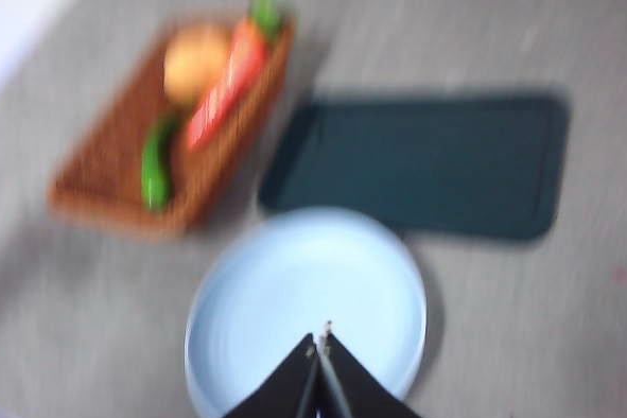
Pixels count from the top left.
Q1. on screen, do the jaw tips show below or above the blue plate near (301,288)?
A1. below

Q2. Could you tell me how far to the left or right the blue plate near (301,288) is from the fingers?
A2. 16 millimeters to the left

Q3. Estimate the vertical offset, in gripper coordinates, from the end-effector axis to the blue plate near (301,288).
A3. 109 millimeters down

